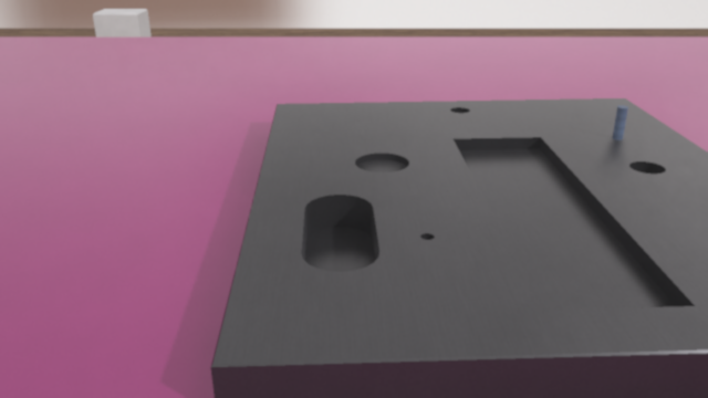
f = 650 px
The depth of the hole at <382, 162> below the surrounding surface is 0.3 centimetres.
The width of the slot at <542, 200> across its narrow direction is 4.0 centimetres.
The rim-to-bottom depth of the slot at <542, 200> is 0.6 centimetres.
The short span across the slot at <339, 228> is 2.4 centimetres.
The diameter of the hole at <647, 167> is 1.4 centimetres.
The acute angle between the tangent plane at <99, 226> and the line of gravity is 90 degrees.
